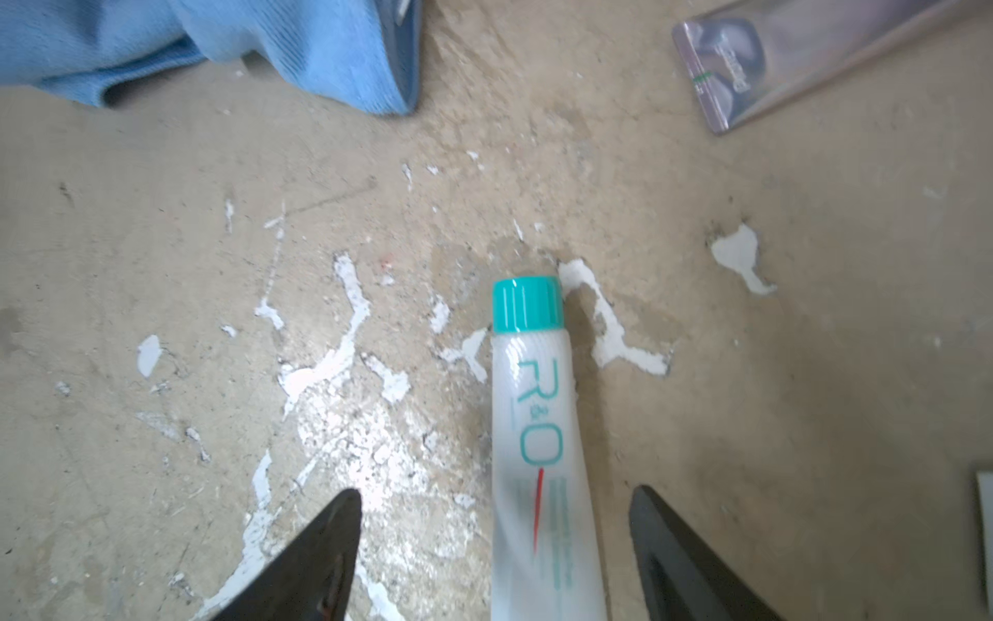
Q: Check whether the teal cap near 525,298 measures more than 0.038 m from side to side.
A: No.
